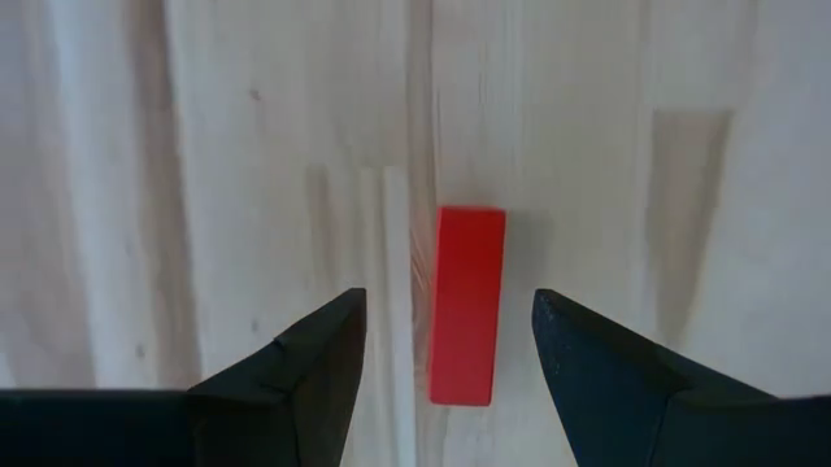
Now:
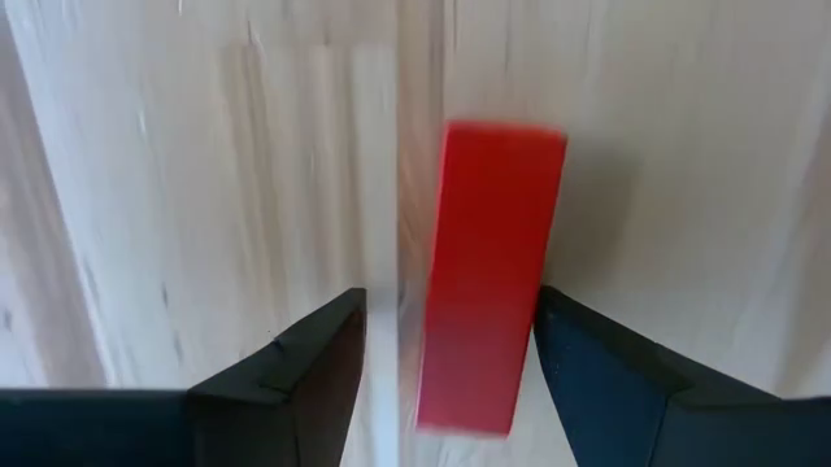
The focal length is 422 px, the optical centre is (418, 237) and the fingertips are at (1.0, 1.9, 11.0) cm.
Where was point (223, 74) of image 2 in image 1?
[306, 183]
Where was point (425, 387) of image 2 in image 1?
[433, 378]
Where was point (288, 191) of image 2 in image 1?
[342, 248]
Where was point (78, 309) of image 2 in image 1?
[191, 337]
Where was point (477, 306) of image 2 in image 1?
[464, 313]
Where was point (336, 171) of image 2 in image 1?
[373, 235]
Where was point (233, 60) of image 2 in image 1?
[312, 175]
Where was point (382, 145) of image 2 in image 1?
[400, 220]
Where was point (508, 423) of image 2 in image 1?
[488, 398]
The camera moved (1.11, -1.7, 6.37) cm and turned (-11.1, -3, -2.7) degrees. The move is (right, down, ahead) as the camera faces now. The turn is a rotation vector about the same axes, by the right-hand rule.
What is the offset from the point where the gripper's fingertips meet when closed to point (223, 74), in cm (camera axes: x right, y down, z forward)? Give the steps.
Match in image 1: (306, 183)
Lens distortion: small
Corrected for the turn = (306, 183) rotated by (11.1, 3, 2.7) degrees = (330, 93)
Disparity in x = 330 - 223 = 107 px
Pixels from centre = 330 - 418 = -88 px
Depth = (focal length × move right - pixels from centre × move ahead) / disparity = (422 × 1.11 - (-88) × 6.37) / 107 = (468.42 - (-560.56)) / 107 = 1028.98 / 107 = 9.6 cm
Right of the camera = (x - centre x) × depth / focal length = (223 - 418) × 9.6 / 422 = -4.4 cm
Down from the camera = (y - centre y) × depth / focal length = (74 - 237) × 9.6 / 422 = -3.7 cm
From the fingertips = (right, down, depth) - fingertips = (-4.4, -3.7, 9.6) - (1.0, 1.9, 11.0) = (-5.4, -5.6, -1.4) cm
Between the fingers? no
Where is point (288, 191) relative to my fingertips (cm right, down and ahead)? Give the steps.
Match in image 1: (342, 248)
Lens distortion: small
Corrected for the turn = (342, 248) rotated by (11.1, 3, 2.7) degrees = (365, 163)
Disparity in x = 365 - 288 = 77 px
Pixels from centre = 365 - 418 = -53 px
Depth = (focal length × move right - pixels from centre × move ahead) / disparity = (422 × 1.11 - (-53) × 6.37) / 77 = (468.42 - (-337.61)) / 77 = 806.03 / 77 = 10.5 cm
Right of the camera = (x - centre x) × depth / focal length = (288 - 418) × 10.5 / 422 = -3.2 cm
Down from the camera = (y - centre y) × depth / focal length = (191 - 237) × 10.5 / 422 = -1.1 cm
From the fingertips = (right, down, depth) - fingertips = (-3.2, -1.1, 10.5) - (1.0, 1.9, 11.0) = (-4.2, -3.0, -0.5) cm
Between the fingers? no
